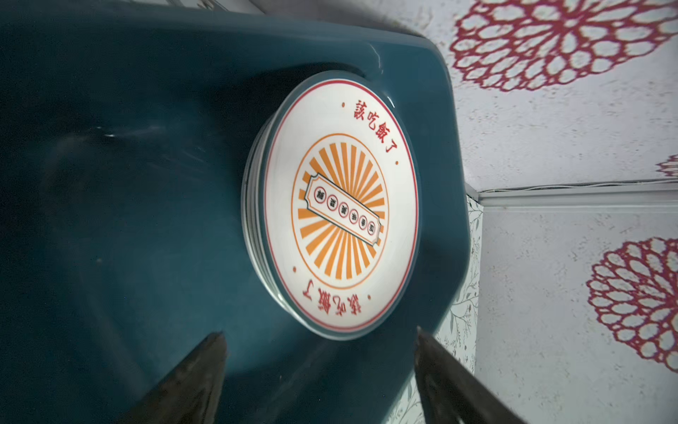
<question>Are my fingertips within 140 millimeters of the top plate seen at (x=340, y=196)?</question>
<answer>yes</answer>
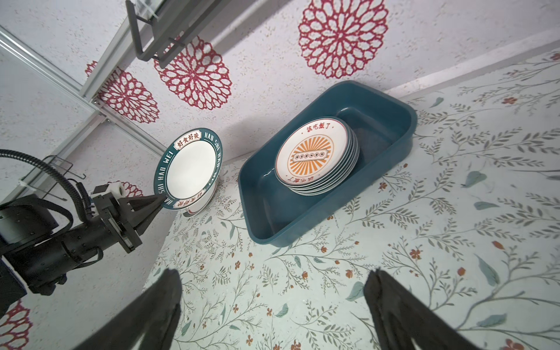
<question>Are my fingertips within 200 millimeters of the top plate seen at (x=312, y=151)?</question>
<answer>no</answer>
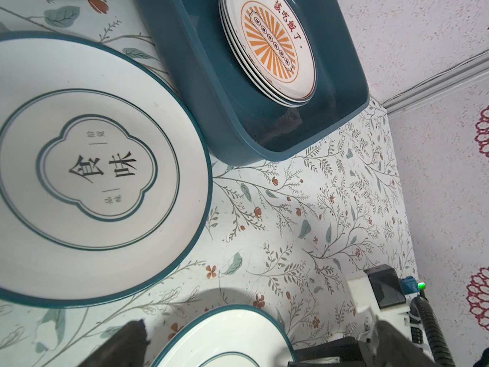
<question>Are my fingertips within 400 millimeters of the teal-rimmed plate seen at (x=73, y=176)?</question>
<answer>yes</answer>
